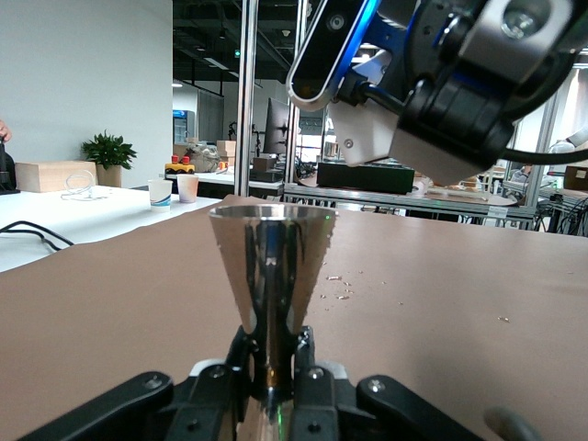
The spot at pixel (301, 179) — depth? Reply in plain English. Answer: The depth is 194 cm.
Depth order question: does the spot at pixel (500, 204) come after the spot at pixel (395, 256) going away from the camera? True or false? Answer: True.
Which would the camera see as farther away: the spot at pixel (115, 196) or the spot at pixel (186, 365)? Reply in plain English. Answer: The spot at pixel (115, 196) lies farther out.
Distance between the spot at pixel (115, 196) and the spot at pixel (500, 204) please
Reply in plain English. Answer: Straight line: 169 cm.
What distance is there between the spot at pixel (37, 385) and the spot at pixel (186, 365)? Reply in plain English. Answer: Estimated: 11 cm.
